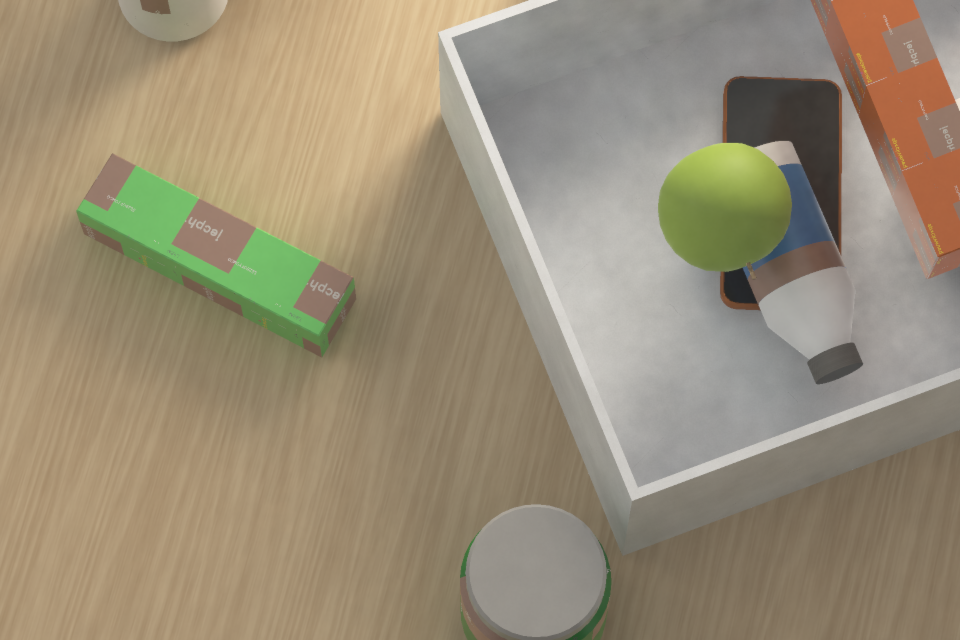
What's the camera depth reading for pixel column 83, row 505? 1.85 m.
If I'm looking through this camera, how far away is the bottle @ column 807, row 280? 1.83 m.
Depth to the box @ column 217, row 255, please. 1.86 m.
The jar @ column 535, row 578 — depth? 1.74 m.
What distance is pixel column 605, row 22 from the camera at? 1.88 m.
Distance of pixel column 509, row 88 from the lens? 1.92 m.
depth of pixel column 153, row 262 1.88 m.
